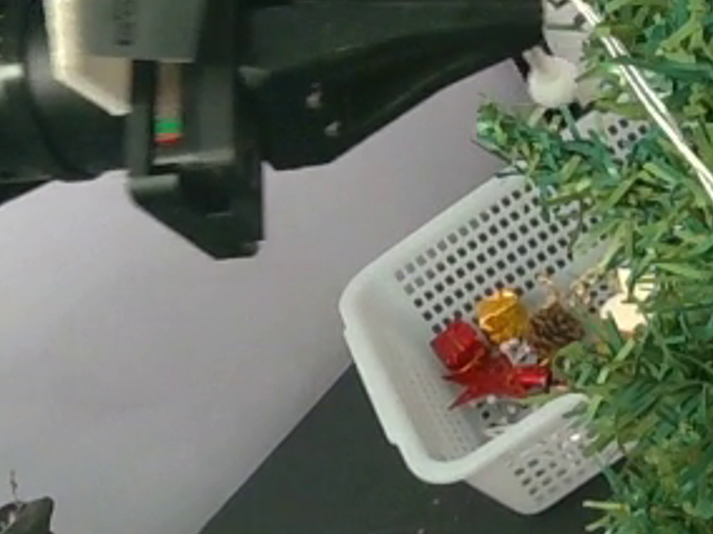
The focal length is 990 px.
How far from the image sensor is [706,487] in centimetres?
19.4

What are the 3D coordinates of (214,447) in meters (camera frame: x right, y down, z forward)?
(-0.128, 0.163, 0.910)

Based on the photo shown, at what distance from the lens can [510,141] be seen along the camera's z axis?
219mm

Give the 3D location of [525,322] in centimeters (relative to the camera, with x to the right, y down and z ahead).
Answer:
(13.4, 4.3, 77.7)

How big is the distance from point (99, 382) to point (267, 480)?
165mm

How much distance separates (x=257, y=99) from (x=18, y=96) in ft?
0.21

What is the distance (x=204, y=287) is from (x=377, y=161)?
21.0 cm

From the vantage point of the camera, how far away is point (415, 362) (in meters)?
0.77

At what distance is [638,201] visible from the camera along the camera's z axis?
0.21 metres

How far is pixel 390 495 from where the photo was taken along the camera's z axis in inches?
29.69

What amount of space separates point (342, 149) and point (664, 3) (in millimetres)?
121

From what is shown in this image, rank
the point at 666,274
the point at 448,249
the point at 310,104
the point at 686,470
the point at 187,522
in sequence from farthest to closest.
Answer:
the point at 187,522, the point at 448,249, the point at 310,104, the point at 666,274, the point at 686,470

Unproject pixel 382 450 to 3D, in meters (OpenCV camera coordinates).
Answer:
(0.022, 0.146, 0.799)

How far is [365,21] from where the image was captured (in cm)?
24.0

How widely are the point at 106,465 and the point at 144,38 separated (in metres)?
0.71

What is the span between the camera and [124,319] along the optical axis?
841 mm

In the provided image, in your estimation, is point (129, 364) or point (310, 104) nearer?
point (310, 104)

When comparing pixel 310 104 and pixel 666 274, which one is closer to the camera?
pixel 666 274

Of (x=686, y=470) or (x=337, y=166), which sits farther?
(x=337, y=166)

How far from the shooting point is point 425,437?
650mm

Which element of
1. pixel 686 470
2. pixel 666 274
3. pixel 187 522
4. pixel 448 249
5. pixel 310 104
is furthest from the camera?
pixel 187 522

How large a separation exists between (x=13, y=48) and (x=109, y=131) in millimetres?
32

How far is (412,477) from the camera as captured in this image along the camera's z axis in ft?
2.48
